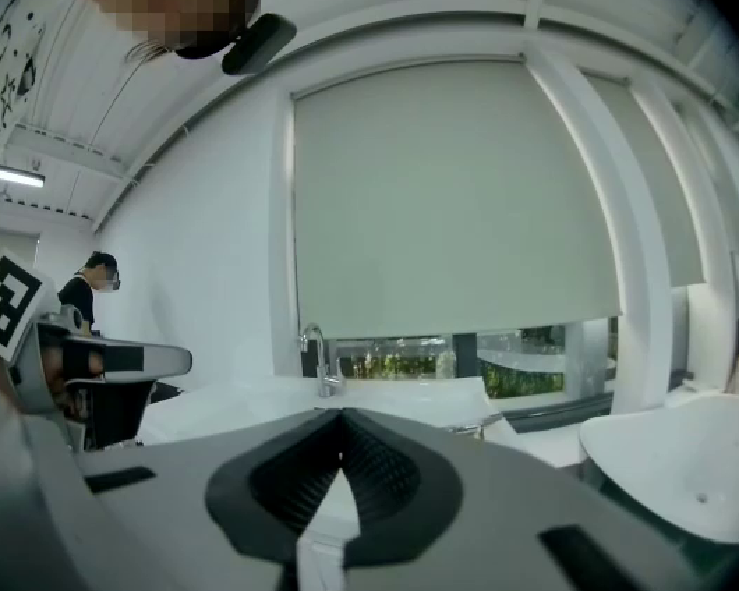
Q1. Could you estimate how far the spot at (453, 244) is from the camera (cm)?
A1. Approx. 84.2 cm

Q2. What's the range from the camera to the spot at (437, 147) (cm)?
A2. Approx. 87.0 cm

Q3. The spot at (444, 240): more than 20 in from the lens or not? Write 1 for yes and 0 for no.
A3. 1

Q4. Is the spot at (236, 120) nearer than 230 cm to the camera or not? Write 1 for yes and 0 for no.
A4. 1

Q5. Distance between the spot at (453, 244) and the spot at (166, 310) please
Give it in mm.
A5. Approx. 1663 mm

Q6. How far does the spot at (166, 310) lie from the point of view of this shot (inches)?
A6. Approx. 38.6 in

